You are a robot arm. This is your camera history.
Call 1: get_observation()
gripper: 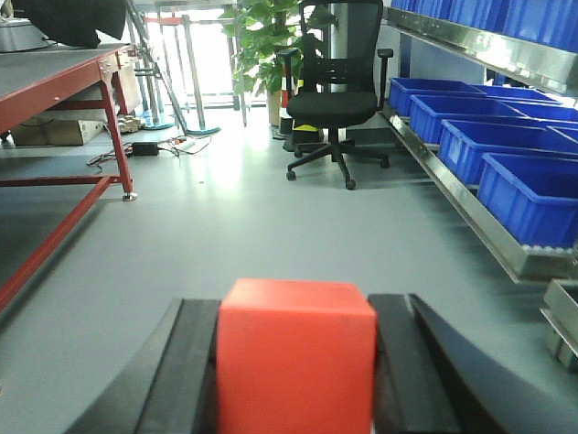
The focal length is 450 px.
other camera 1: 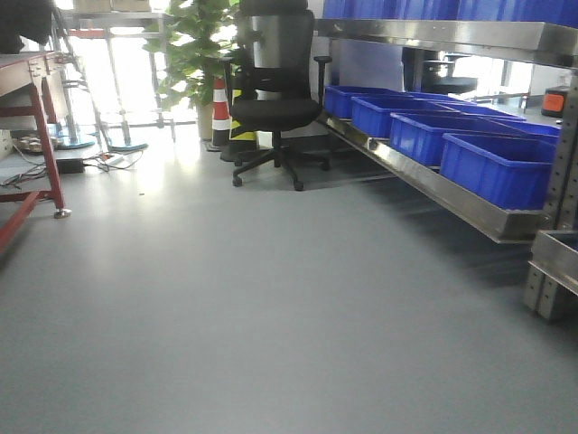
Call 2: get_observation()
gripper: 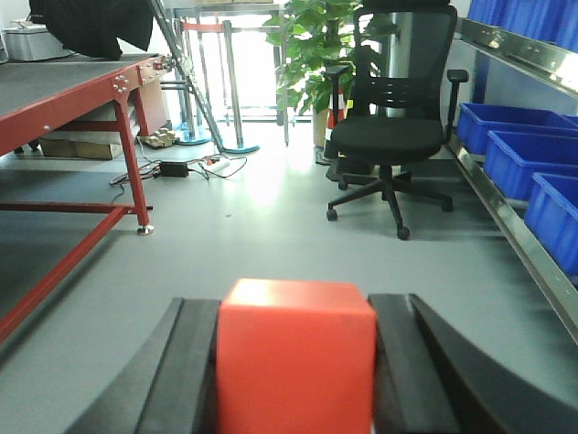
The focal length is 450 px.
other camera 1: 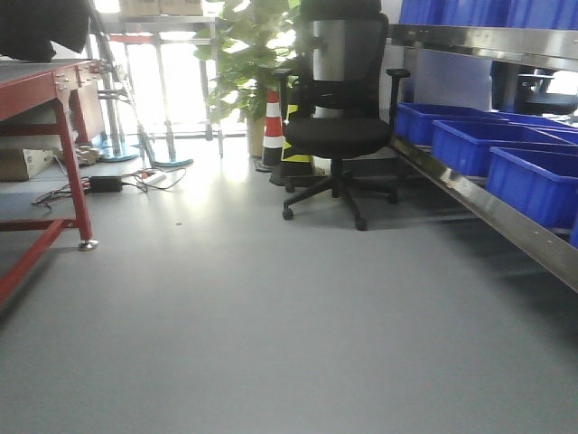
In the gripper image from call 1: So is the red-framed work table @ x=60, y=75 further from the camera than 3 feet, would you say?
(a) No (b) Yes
(b)
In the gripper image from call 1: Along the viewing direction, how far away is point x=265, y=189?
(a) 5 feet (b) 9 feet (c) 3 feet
(b)
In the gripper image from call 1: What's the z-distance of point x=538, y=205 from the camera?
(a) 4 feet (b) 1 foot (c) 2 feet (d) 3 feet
(a)
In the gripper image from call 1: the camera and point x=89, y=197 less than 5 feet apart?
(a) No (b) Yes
(a)
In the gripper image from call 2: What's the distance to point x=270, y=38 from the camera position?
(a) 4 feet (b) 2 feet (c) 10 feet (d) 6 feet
(c)
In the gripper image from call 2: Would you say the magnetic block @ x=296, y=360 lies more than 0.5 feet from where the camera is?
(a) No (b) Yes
(a)
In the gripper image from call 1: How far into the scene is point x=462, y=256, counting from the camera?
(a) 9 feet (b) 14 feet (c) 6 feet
(c)
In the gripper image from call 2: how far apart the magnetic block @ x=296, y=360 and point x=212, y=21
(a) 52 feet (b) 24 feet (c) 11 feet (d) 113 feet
(c)
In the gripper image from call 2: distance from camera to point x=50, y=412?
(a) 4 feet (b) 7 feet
(a)
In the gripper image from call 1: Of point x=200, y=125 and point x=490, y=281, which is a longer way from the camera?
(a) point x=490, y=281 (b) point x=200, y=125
(b)
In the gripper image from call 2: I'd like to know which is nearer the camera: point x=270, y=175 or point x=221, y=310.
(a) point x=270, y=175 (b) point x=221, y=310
(b)
